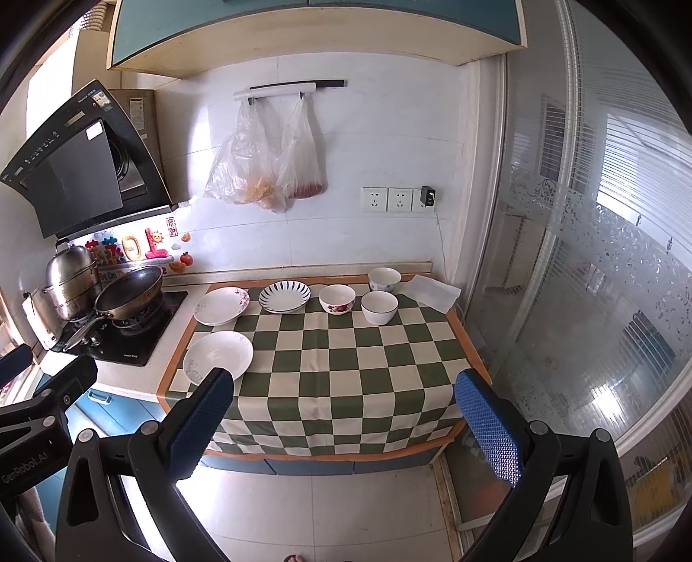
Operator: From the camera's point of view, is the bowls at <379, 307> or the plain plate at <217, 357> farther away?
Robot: For the plain plate at <217, 357> versus the bowls at <379, 307>, the deeper object is the bowls.
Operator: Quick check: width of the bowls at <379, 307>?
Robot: In reality, the bowls at <379, 307> is 10.6 centimeters wide.
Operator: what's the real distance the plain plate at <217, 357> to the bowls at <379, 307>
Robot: Measured point to point, the plain plate at <217, 357> and the bowls at <379, 307> are 50.8 centimeters apart.
